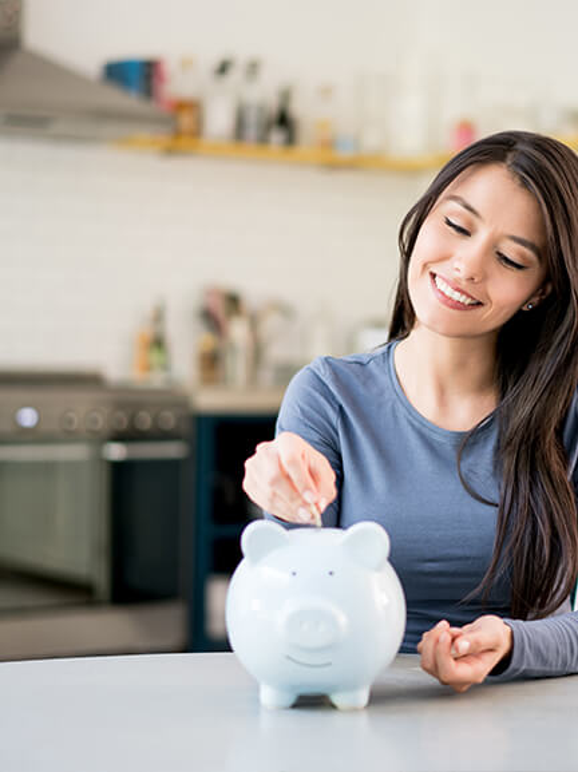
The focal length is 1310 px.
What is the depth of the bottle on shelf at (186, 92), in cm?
495.3
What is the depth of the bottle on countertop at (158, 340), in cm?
485.9
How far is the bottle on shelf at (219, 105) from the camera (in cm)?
496.9
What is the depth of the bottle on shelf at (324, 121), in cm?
527.7
